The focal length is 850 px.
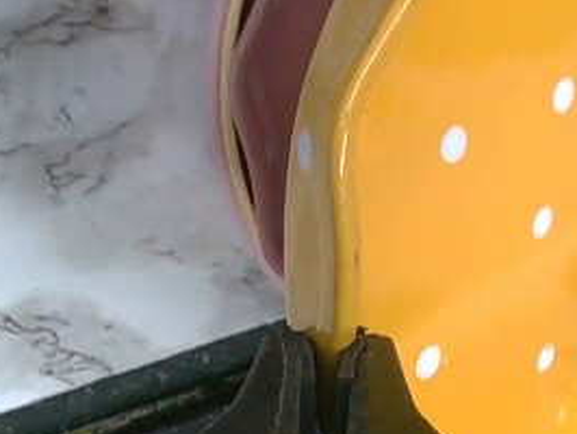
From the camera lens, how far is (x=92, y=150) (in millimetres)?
253

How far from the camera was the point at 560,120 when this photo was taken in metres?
0.193

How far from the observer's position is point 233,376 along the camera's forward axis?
30.3 cm

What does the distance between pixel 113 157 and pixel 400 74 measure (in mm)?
123

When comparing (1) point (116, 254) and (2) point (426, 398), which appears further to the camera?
(1) point (116, 254)

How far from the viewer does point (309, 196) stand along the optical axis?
0.433ft

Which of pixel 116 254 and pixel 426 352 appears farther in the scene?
pixel 116 254

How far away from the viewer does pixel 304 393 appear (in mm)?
111

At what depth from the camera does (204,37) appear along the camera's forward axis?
0.256 metres

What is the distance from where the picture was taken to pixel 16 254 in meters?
0.253

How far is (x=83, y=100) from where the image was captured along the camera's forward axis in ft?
0.812

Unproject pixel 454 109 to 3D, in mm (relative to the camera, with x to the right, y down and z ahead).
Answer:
(33, -21, 168)

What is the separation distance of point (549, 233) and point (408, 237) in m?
0.053

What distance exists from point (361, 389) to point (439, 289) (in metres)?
0.072

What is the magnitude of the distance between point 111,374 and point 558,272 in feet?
0.482

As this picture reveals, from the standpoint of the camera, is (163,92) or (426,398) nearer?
(426,398)

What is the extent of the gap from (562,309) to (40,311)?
0.152 meters

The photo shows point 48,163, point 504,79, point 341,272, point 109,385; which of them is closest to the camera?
point 341,272

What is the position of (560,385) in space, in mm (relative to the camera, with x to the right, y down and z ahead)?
(75, 46, 227)

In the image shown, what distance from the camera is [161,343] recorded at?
0.928ft

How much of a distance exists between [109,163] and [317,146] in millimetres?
139

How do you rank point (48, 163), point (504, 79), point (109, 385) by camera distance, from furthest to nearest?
point (109, 385) → point (48, 163) → point (504, 79)

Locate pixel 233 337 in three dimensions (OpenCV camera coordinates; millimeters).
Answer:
(-19, 42, 296)
